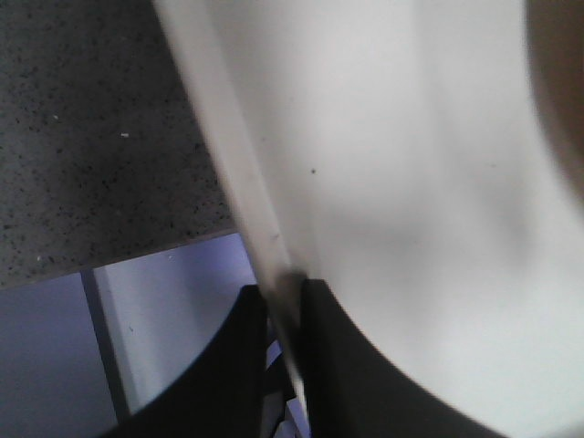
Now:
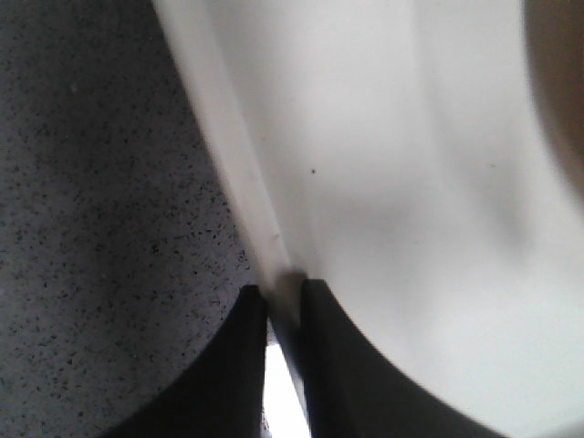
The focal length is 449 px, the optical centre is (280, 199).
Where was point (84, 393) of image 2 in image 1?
[64, 128]
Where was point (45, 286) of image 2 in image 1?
[30, 15]
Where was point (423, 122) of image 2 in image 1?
out of view
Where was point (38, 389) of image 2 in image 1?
[17, 119]
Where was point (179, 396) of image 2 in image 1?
on the gripper
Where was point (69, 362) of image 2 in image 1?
[50, 95]
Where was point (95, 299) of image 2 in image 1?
[79, 33]
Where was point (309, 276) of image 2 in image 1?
moved
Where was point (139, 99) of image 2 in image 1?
out of view
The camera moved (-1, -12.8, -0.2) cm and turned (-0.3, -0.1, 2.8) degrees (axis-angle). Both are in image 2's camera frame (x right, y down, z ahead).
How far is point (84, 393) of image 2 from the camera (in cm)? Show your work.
In image 1: (64, 128)
Lens distortion: small
Without the rotation = (64, 128) rotated by (0.3, 0.1, -2.8) degrees = (62, 136)
Disparity in y = 136 - 393 = -257 px
Pixels from centre = 136 - 199 = -63 px
Depth = (focal length · move down - pixels from centre · move ahead) / disparity = (449 · (-12.8) - (-63) · (-0.2)) / (-257) = (-5747.2 - 12.6) / (-257) = -5759.8 / (-257) = 22.4 cm
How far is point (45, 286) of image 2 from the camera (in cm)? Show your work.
In image 1: (30, 15)
Lens distortion: small
Without the rotation = (30, 15) rotated by (0.3, 0.1, -2.8) degrees = (22, 25)
Disparity in y = 25 - 286 = -261 px
Pixels from centre = 25 - 199 = -174 px
Depth = (focal length · move down - pixels from centre · move ahead) / disparity = (449 · (-12.8) - (-174) · (-0.2)) / (-261) = (-5747.2 - 34.8) / (-261) = -5782 / (-261) = 22.2 cm
